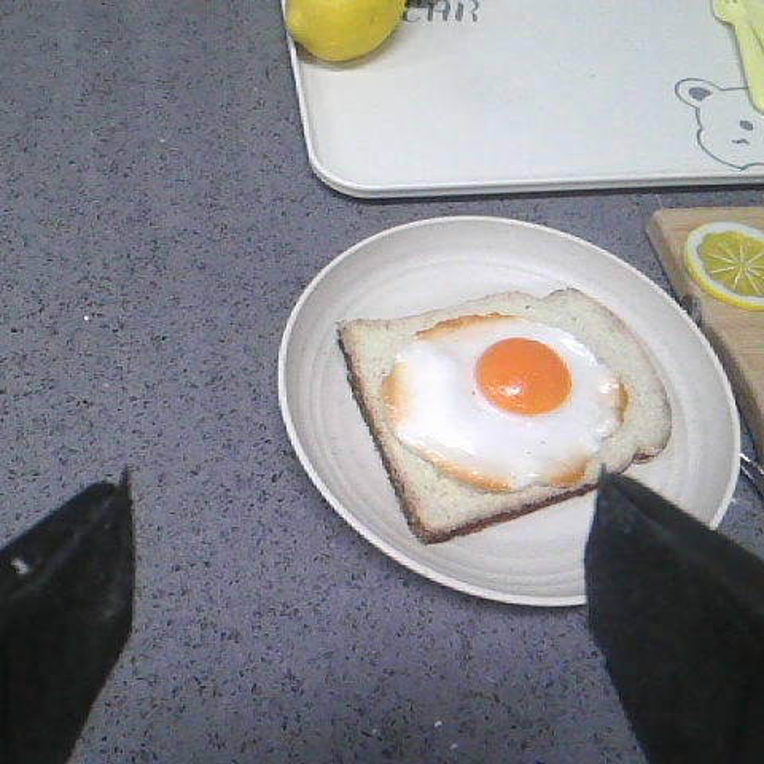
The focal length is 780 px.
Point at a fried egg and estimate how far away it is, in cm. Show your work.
Location: (500, 398)
Endpoints: (416, 338), (588, 460)
Size in the image = √((588 − 416)² + (460 − 338)²) = 211 px
Physical size ≈ 9.0 cm
Depth = focal length × physical size ÷ size in the image = 780 × 9.0 ÷ 211 = 33.3 cm
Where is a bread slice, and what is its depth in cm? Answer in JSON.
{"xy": [443, 508], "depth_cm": 30.9}
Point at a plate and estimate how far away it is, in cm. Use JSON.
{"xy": [417, 266], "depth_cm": 39.6}
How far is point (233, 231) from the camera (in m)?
0.413
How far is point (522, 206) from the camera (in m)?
0.446
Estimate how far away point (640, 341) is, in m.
0.374
